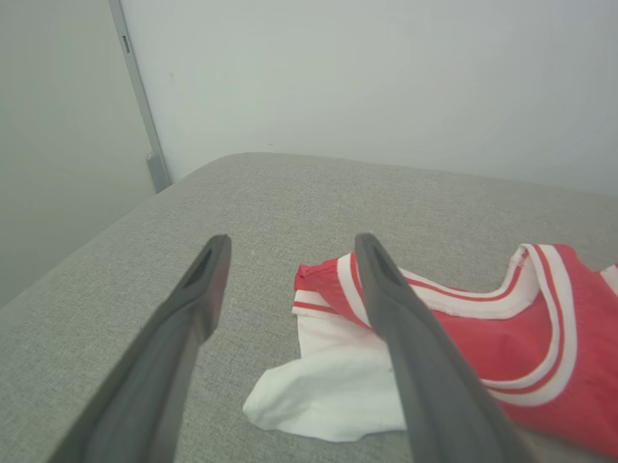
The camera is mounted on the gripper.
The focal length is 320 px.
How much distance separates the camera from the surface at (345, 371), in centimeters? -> 17.7 centimetres
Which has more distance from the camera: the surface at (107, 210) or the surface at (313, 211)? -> the surface at (107, 210)
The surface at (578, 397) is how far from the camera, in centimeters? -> 14.3 centimetres
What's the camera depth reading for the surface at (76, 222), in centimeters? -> 66.5 centimetres
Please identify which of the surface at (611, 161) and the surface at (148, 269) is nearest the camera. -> the surface at (148, 269)
